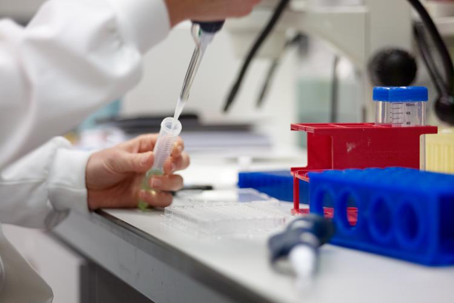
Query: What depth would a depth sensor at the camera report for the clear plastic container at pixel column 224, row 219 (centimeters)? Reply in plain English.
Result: The clear plastic container at pixel column 224, row 219 sits 104.4 cm from the camera.
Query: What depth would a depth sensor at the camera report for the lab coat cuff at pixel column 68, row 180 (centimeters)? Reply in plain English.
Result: The lab coat cuff at pixel column 68, row 180 sits 128.3 cm from the camera.
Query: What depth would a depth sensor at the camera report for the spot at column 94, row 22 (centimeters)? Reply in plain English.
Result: The spot at column 94, row 22 sits 98.7 cm from the camera.
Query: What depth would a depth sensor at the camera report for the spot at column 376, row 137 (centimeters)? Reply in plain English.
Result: The spot at column 376, row 137 sits 112.3 cm from the camera.
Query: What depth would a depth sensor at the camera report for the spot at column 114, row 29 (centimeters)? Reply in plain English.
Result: The spot at column 114, row 29 sits 100.3 cm from the camera.
